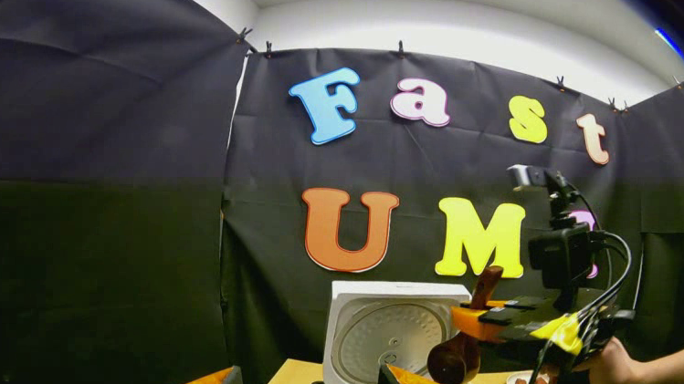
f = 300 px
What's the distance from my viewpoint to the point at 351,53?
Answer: about 1042 mm
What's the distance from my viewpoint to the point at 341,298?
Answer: about 354 mm
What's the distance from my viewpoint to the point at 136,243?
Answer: about 599 mm
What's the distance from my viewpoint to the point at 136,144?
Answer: about 614 mm
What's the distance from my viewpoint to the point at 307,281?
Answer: about 871 mm
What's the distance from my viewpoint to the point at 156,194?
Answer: about 672 mm
